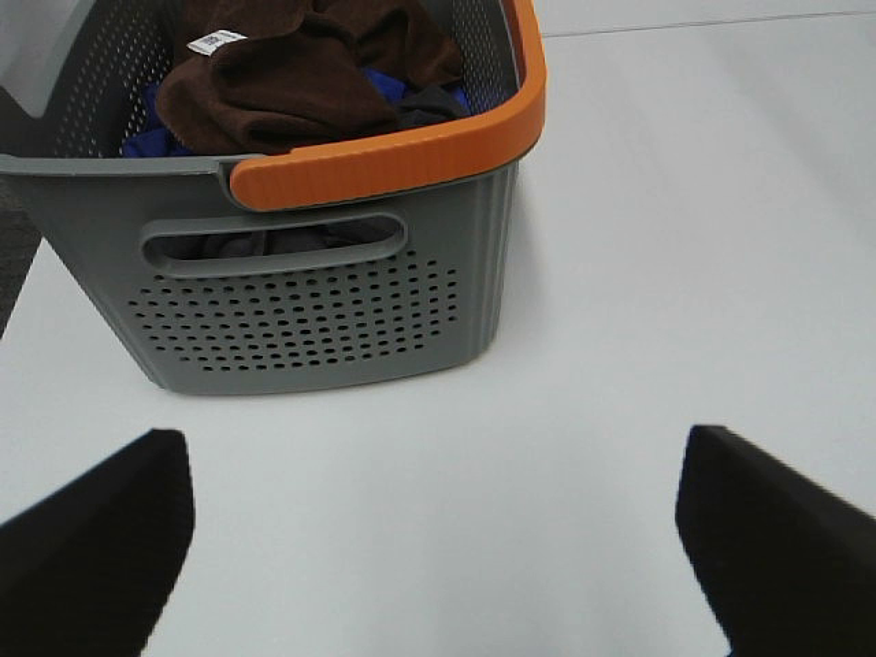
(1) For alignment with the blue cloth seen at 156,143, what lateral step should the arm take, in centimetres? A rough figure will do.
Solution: Left by 18 cm
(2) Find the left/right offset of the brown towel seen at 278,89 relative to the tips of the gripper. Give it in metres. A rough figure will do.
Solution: Left by 0.09 m
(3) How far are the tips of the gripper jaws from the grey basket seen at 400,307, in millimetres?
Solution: 249 mm
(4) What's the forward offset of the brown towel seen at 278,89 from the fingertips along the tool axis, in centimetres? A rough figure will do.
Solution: 33 cm
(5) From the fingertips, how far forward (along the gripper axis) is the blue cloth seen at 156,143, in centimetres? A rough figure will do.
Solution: 36 cm
